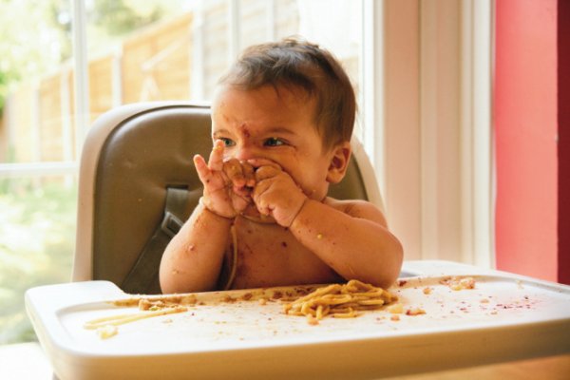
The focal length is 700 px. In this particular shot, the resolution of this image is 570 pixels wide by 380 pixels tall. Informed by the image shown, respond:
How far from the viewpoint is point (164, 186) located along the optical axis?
1134 mm

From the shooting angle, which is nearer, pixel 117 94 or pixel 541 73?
pixel 541 73

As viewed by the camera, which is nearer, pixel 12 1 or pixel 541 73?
pixel 541 73

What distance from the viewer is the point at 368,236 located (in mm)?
941

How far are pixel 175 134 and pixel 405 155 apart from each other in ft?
2.66

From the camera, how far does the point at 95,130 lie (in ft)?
3.63

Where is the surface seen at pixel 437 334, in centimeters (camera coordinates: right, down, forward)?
(14, 13, 62)

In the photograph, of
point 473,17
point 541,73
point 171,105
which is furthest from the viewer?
point 473,17

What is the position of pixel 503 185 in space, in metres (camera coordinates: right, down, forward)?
(0.51, -0.01, 1.63)

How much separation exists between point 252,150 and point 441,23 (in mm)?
1014

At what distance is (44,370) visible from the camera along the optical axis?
5.35 feet

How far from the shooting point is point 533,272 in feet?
4.95

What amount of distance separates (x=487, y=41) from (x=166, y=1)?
0.94 m

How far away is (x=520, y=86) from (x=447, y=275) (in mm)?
711

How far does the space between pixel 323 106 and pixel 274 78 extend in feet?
0.30

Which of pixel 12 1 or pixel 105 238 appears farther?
pixel 12 1

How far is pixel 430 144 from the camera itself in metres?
1.81

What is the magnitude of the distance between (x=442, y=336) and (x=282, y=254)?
432mm

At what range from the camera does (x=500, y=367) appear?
65cm

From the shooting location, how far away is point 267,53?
102 centimetres

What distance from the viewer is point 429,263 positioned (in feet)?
3.61

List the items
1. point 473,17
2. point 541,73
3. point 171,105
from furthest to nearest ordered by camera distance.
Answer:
point 473,17 → point 541,73 → point 171,105

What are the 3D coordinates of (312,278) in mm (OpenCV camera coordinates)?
(40, 131, 1023)
